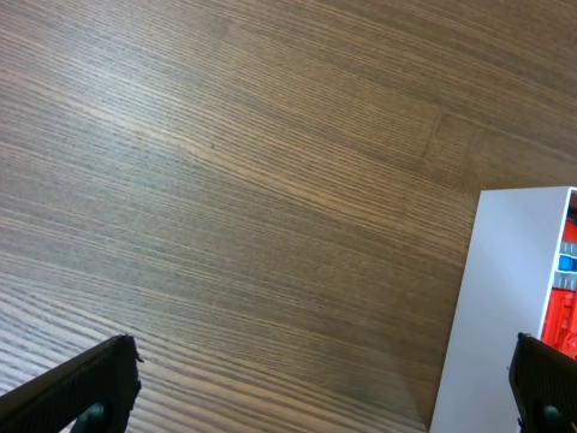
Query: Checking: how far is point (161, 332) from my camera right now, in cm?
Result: roughly 27.7 cm
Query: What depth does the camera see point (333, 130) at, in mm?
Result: roughly 275 mm
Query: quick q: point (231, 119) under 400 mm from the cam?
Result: yes
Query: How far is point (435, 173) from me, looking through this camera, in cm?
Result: roughly 27.8 cm
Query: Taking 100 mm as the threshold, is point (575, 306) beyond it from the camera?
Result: yes
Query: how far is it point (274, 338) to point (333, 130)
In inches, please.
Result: roughly 6.0 in
